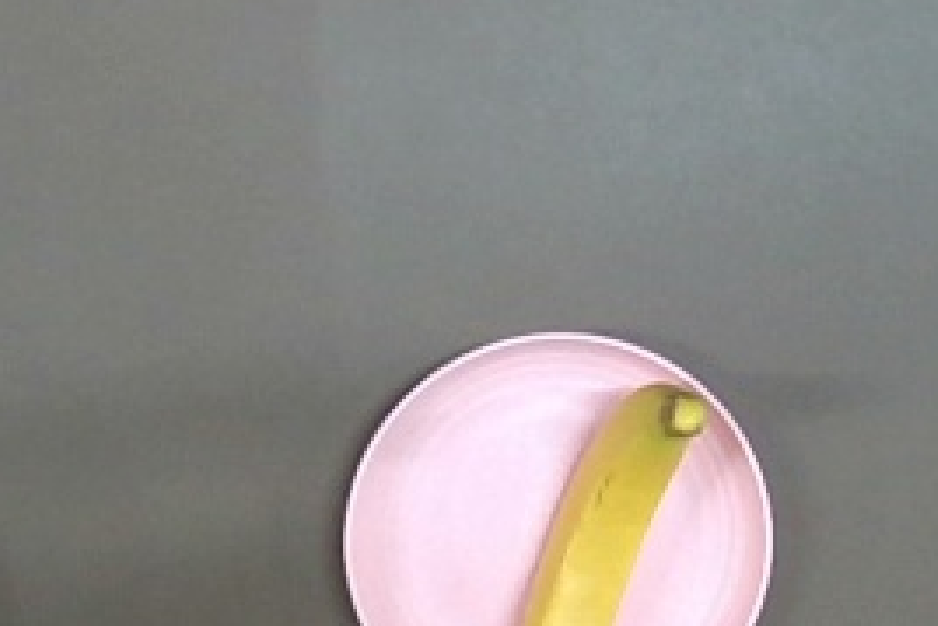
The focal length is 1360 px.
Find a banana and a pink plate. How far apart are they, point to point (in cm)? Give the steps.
Banana: pixel (589, 582), depth ~ 60.7 cm
Pink plate: pixel (453, 529), depth ~ 64.3 cm
Offset across the image ~ 6.3 cm
Depth offset = 64.3 - 60.7 = 3.6 cm
Straight-line distance = sqrt(offset across the image**2 + depth offset**2) = sqrt(6.3**2 + 3.6**2) = 7.3 cm
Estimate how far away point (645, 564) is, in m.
0.64
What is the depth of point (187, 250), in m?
0.64
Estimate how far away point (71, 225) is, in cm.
63.8
